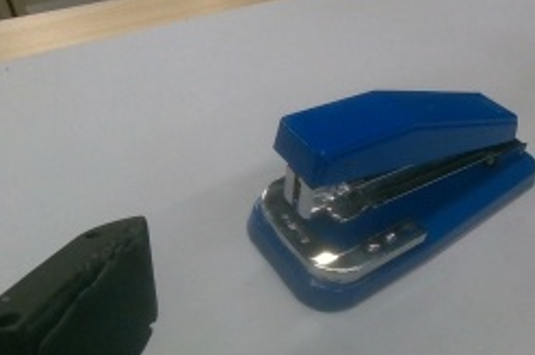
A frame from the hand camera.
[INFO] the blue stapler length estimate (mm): 114
